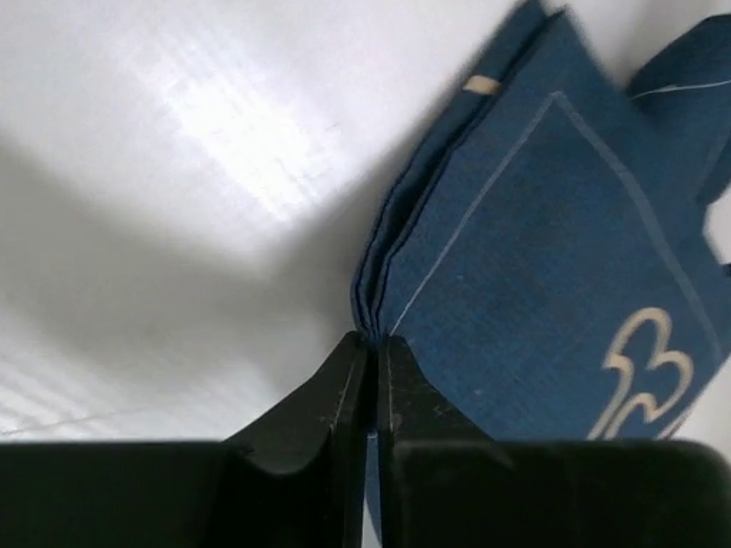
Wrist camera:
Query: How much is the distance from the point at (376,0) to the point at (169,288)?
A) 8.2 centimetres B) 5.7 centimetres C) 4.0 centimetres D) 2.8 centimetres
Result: A)
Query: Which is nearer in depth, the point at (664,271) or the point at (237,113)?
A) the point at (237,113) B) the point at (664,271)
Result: A)
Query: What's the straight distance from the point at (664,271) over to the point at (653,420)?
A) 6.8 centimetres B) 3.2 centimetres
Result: A)
